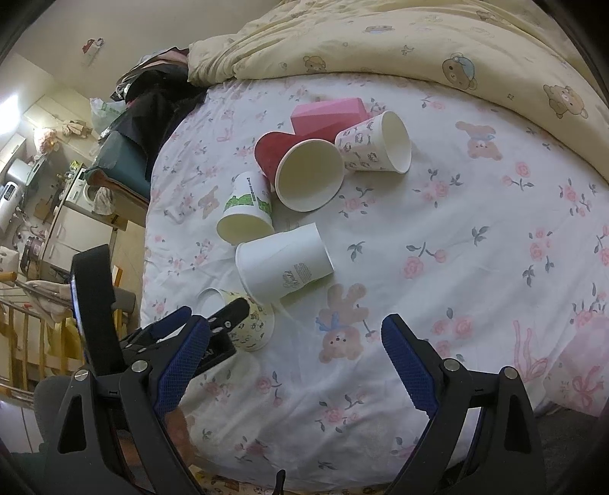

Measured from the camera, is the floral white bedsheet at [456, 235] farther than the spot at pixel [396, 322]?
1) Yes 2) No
1
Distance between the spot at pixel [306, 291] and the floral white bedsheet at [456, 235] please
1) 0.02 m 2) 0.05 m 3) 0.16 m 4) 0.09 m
3
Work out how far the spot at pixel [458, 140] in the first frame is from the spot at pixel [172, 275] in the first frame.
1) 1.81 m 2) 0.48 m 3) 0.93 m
2
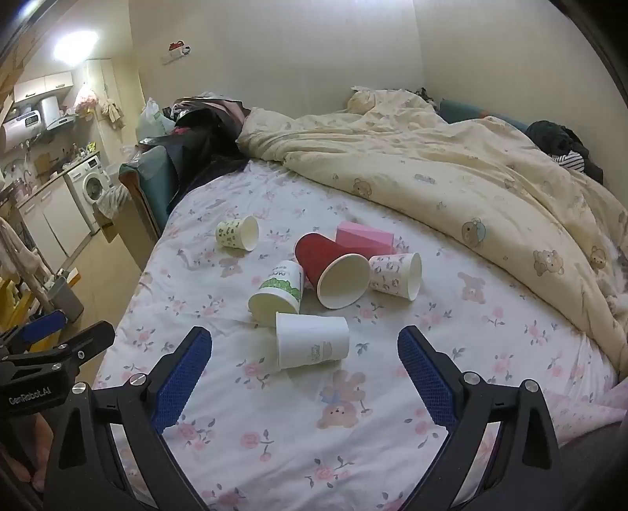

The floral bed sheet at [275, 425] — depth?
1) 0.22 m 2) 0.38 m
1
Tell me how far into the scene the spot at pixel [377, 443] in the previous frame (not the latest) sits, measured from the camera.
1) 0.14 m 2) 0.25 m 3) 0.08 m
1
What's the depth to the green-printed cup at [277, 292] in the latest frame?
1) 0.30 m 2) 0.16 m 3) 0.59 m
1
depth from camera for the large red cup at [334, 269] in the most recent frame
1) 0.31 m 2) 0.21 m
1
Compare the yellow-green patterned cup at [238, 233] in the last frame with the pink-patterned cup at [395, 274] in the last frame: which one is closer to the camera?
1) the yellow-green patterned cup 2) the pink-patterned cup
2
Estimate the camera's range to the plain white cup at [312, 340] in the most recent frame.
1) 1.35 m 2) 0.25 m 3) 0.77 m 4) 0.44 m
2
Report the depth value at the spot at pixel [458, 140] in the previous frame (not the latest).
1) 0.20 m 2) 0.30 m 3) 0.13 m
1
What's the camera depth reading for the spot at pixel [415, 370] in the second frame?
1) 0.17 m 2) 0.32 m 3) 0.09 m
3
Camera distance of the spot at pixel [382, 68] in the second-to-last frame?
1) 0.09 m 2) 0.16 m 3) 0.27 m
3
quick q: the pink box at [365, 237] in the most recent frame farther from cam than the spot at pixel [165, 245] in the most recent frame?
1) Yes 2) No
2
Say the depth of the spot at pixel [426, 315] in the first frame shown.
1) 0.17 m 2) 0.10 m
1
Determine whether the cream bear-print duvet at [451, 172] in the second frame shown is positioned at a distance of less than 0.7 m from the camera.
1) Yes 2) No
1
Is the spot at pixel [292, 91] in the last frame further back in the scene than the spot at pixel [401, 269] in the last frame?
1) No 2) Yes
2
